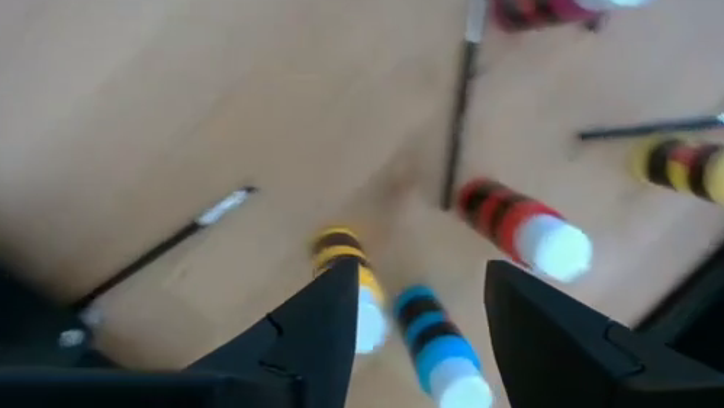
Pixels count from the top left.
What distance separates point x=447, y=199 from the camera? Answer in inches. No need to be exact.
12 in
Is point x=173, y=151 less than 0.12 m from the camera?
No
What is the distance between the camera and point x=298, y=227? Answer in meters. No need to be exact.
0.29 m
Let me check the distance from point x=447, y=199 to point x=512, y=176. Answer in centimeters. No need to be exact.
5 cm
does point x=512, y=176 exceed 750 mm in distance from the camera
No
